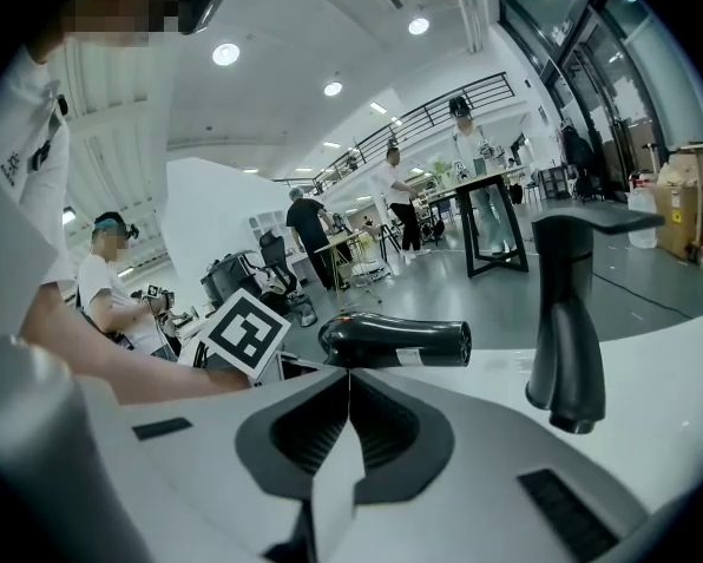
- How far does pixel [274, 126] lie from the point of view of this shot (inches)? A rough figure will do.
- Estimated at 189 inches.
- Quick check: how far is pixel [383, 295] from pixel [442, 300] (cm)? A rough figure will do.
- About 64 centimetres, straight-line.
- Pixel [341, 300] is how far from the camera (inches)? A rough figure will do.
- I'd say 83 inches.
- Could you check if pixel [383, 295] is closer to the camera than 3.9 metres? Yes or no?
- Yes
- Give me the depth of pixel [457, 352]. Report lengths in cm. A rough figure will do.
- I'd say 15 centimetres.
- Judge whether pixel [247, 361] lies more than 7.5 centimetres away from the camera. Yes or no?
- Yes
